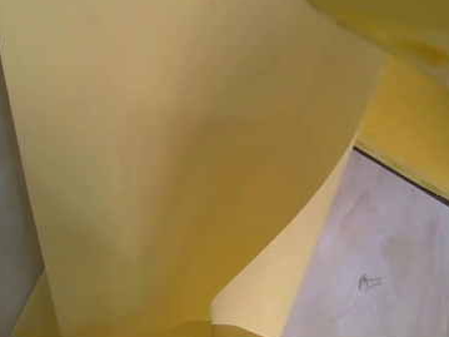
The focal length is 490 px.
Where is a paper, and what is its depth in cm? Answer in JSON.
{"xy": [214, 147], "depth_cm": 11.0}
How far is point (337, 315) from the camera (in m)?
0.153
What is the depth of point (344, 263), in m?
0.154
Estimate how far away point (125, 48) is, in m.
0.096
